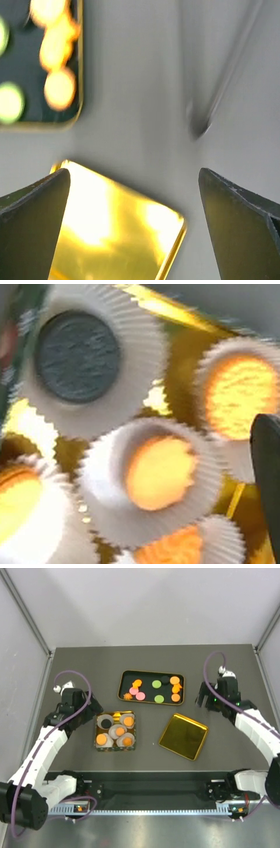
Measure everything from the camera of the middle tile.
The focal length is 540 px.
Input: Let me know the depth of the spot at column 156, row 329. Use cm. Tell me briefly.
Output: Maybe 25.8 centimetres.
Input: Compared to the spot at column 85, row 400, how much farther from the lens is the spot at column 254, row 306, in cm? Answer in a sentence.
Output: The spot at column 254, row 306 is farther by 4.8 centimetres.
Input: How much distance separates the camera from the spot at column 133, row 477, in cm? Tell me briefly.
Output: Close to 28.4 centimetres.
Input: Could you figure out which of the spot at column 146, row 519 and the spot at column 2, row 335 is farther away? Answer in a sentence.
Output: The more distant is the spot at column 146, row 519.
